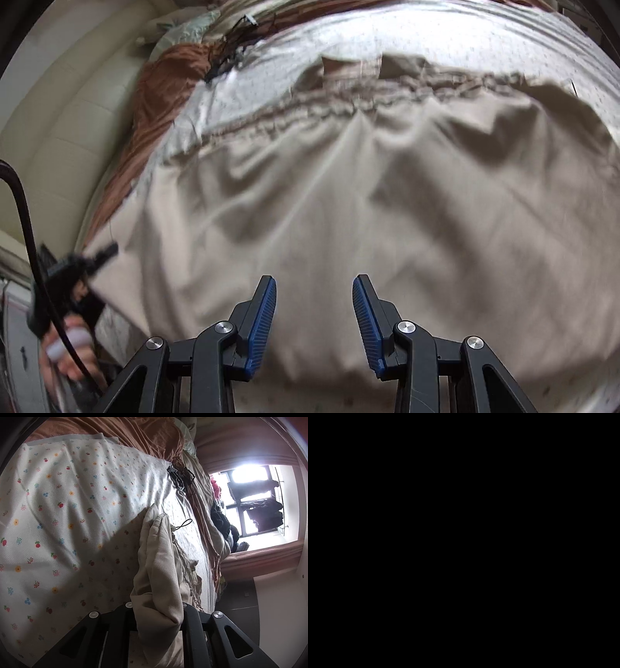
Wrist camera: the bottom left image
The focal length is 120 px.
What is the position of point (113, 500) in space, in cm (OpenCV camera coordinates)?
(-7.1, -8.8, 18.2)

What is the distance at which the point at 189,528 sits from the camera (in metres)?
0.597

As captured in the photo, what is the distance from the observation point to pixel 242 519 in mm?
2033

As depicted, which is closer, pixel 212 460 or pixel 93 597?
pixel 93 597

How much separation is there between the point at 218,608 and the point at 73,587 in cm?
211.9

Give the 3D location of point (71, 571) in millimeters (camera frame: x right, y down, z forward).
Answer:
(-98, 23, 112)

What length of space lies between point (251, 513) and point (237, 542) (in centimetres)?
63.3

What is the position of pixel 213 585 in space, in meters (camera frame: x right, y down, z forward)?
(0.551, 0.325, 0.985)

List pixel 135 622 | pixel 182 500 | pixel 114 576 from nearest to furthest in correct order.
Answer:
pixel 135 622 → pixel 114 576 → pixel 182 500

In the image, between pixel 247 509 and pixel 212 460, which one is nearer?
pixel 212 460

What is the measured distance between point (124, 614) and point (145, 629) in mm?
19

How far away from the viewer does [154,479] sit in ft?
1.158

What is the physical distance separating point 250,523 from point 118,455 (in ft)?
9.510

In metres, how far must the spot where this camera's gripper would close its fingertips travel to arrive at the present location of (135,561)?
0.085

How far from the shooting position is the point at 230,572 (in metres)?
1.697

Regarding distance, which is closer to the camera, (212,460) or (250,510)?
(212,460)

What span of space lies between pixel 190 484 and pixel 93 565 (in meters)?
0.852

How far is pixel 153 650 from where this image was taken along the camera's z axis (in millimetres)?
70

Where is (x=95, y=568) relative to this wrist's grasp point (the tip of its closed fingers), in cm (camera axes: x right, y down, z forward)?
(-7.8, -1.2, 1.0)

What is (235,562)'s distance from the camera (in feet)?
5.115

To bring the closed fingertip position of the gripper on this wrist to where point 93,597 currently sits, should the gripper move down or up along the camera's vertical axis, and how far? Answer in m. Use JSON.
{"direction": "down", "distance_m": 0.024}

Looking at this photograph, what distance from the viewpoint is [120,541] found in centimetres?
18.5

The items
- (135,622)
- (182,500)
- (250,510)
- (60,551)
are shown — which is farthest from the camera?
(250,510)

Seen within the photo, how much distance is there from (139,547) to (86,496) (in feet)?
0.430

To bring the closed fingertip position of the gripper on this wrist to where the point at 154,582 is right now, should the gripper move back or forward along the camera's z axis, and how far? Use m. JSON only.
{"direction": "back", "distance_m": 0.044}

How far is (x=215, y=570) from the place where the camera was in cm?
103.7

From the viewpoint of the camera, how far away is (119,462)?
20.9cm
